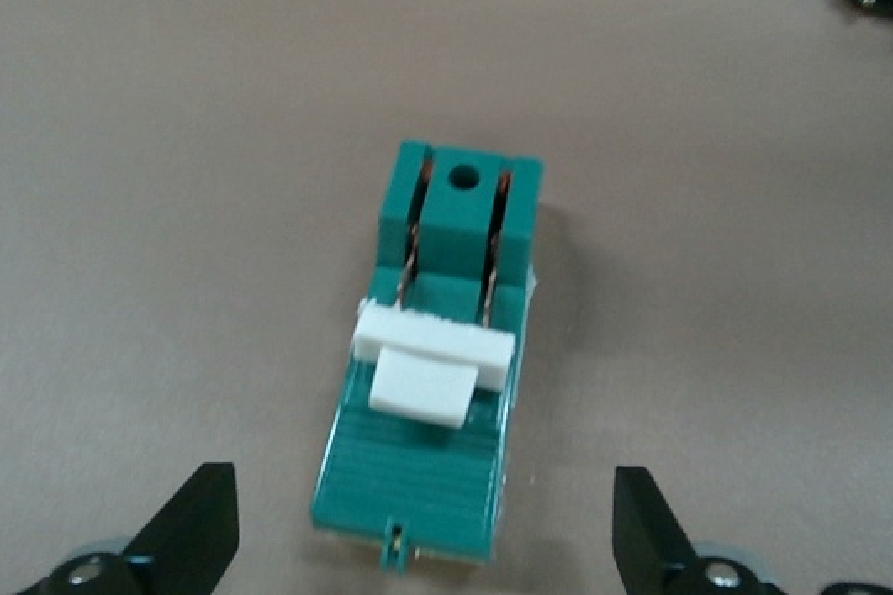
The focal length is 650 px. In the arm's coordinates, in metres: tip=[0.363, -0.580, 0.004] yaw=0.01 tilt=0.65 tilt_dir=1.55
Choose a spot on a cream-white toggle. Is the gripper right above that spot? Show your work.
Cream-white toggle: at (428, 365)
Where the gripper would land: (425, 503)
Offset right in the image: about 0.002 m
Offset up in the image: about 0.025 m
Image right, in the arm's axes = (cos(yaw), sin(yaw)) = (cos(0.01), sin(0.01)) = (1.000, 0.010)
Image up, in the arm's axes = (-sin(yaw), cos(yaw)) = (-0.010, 1.000)
Move = offset right * image right + offset up * image up = 0.002 * (1.000, 0.010) + 0.025 * (-0.010, 1.000) = (0.002, 0.025) m
Target = tip + move = (0.363, -0.580) + (0.002, 0.025) = (0.365, -0.555) m
Distance to move = sqrt(0.002^2 + 0.025^2) = 0.025 m
Lined up (within 0.02 m)? 0.025 >= 0.02, so no
